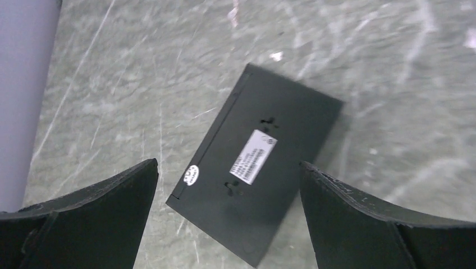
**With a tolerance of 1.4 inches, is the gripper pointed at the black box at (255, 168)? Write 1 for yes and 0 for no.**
0

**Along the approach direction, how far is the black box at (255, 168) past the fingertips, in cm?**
3.1 centimeters.

